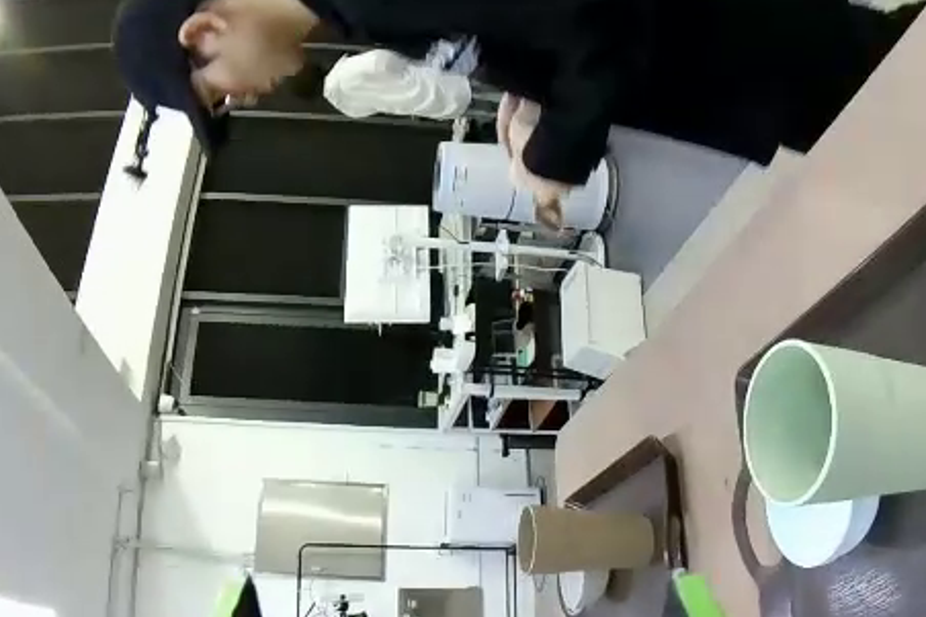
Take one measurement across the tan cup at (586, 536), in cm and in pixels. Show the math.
Real size ≈ 6.9 cm
Opposite edges: (586, 511), (586, 568)
Apparent size = 568 - 511 = 57 px
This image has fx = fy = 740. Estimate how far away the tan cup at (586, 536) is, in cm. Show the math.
Depth = focal length × real size / apparent size = 740 × 6.9 / 57 = 89.6 cm
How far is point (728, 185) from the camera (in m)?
2.336
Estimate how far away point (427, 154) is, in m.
4.780
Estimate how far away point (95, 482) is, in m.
3.124
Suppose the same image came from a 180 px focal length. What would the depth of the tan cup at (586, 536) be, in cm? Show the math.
Depth = focal length × real size / apparent size = 180 × 6.9 / 57 = 21.8 cm
